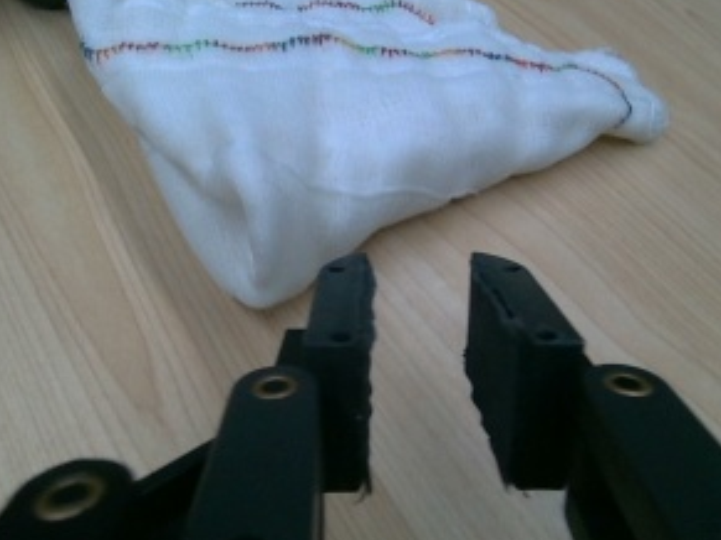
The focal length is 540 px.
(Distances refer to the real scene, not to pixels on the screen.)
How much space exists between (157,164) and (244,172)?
33 millimetres

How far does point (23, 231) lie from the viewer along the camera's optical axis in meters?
0.160

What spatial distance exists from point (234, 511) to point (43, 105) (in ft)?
0.599

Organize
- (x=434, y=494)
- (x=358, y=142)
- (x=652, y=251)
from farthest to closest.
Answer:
(x=652, y=251)
(x=358, y=142)
(x=434, y=494)

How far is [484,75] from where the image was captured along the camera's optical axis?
0.180 m

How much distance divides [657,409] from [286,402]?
0.044 metres

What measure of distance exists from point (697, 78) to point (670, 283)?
11.8 cm

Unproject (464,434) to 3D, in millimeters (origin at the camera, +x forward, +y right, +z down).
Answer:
(144, 28, 44)

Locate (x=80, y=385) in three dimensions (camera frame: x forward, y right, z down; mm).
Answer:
(140, -72, 30)

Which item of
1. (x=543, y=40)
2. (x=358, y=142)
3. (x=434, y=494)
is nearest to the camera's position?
(x=434, y=494)

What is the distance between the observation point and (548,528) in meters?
0.135

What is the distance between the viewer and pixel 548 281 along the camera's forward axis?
17.2cm

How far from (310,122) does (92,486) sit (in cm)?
12.1

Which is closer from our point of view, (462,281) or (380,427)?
(380,427)

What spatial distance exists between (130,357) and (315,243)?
58 mm

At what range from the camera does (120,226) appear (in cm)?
16.5

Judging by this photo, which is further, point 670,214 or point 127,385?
point 670,214

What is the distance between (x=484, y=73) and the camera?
181 millimetres

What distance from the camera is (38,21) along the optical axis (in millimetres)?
205

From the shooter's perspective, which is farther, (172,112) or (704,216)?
(704,216)

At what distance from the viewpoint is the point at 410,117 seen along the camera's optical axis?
165mm

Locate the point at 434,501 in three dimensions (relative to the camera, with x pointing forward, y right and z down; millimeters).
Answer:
(135, 19, 58)

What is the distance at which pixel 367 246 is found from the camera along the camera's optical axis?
0.171 metres
